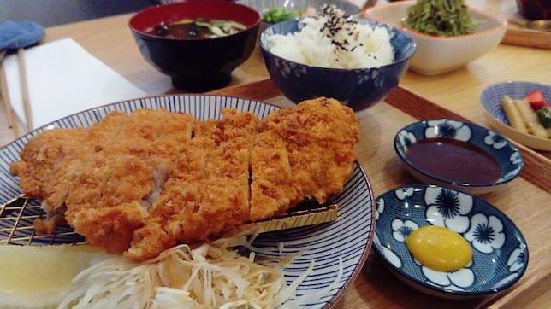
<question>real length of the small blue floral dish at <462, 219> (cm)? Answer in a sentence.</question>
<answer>The real-world length of the small blue floral dish at <462, 219> comes to approximately 10.3 cm.</answer>
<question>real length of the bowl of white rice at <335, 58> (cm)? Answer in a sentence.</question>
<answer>The real-world length of the bowl of white rice at <335, 58> comes to approximately 11.7 cm.</answer>
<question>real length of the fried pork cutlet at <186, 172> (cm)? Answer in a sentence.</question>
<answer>The real-world length of the fried pork cutlet at <186, 172> comes to approximately 20.4 cm.</answer>
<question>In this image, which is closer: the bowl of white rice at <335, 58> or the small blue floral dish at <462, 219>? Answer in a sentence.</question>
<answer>Between the bowl of white rice at <335, 58> and the small blue floral dish at <462, 219>, the one closer to the camera is the small blue floral dish.</answer>
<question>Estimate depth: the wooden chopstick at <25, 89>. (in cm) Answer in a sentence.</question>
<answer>From the lens, the wooden chopstick at <25, 89> is about 56.0 cm away.</answer>
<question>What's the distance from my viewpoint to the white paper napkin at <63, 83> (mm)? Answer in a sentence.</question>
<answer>From the lens, the white paper napkin at <63, 83> is about 584 mm away.</answer>
